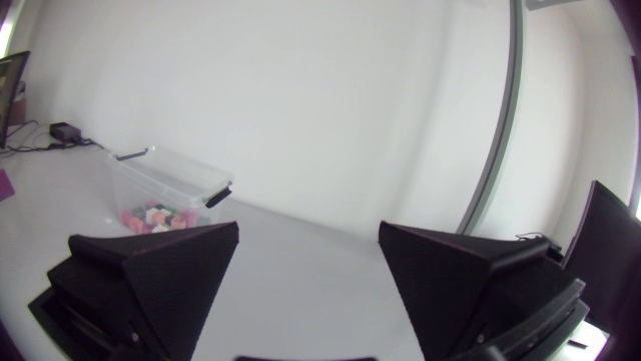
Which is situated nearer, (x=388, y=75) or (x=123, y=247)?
(x=123, y=247)

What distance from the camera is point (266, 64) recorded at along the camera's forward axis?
27.00 inches

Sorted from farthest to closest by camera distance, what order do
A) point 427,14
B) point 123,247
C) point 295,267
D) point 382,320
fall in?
1. point 427,14
2. point 295,267
3. point 382,320
4. point 123,247

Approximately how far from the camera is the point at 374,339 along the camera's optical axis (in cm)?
35.4

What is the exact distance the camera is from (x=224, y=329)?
0.296 meters

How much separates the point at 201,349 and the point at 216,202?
27.7 cm

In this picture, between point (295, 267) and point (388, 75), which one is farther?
point (388, 75)

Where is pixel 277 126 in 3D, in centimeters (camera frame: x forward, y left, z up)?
(73.6, 11.0, 13.8)

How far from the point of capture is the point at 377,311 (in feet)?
1.447

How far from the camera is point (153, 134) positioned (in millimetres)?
732

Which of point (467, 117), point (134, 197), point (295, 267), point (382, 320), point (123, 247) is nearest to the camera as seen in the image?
point (123, 247)

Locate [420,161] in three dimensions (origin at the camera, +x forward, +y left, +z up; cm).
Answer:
(76.7, -39.7, 2.6)

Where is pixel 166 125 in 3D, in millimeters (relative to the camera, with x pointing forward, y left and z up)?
(726, 546, 163)

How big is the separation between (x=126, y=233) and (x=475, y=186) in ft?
3.968

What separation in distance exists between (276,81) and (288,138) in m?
0.194

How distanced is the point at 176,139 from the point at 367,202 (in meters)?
0.740

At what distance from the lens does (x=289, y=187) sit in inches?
30.89

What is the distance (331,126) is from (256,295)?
1.791 feet

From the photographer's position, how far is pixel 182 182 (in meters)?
0.523

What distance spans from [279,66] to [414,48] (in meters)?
0.477

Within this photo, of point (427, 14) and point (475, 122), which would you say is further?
point (475, 122)

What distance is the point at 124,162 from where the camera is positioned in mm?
417

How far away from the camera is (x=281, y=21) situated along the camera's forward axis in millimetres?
648
